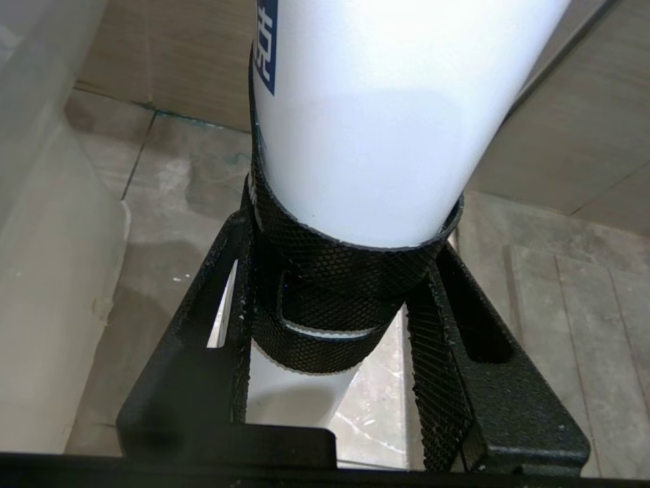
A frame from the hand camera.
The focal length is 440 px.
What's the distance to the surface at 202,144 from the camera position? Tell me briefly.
Along the camera's viewing axis, the surface at 202,144 is 0.541m out.
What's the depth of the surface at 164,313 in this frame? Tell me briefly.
The surface at 164,313 has a depth from the camera of 0.433m.
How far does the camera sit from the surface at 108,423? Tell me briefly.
The surface at 108,423 lies at roughly 0.366m from the camera.
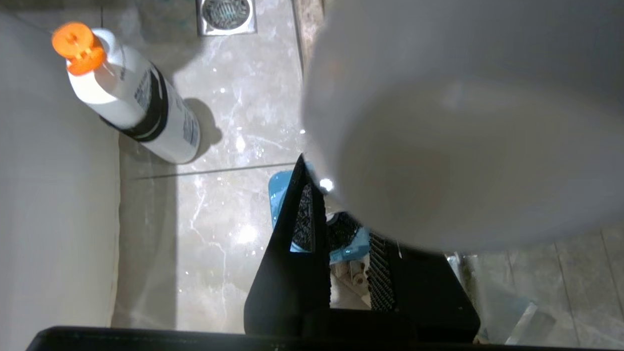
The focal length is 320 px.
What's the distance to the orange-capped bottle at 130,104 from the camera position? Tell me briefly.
Along the camera's viewing axis, the orange-capped bottle at 130,104 is 0.312m out.
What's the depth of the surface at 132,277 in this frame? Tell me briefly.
The surface at 132,277 has a depth from the camera of 0.481m.
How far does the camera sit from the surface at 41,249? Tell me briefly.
The surface at 41,249 lies at roughly 0.352m from the camera.
